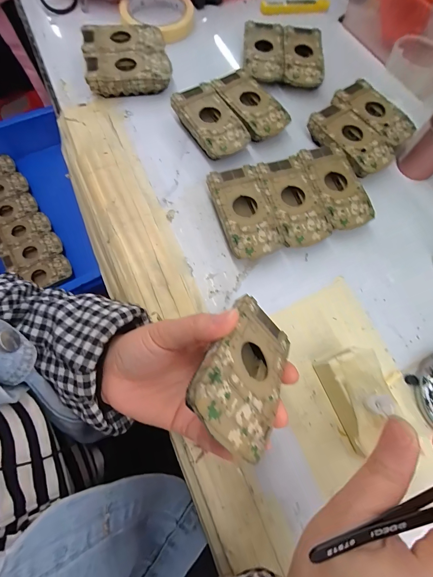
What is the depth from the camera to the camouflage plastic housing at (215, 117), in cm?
31.4
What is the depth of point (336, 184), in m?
0.28
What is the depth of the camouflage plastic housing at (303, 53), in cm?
36.1
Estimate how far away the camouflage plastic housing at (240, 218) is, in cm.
27.9
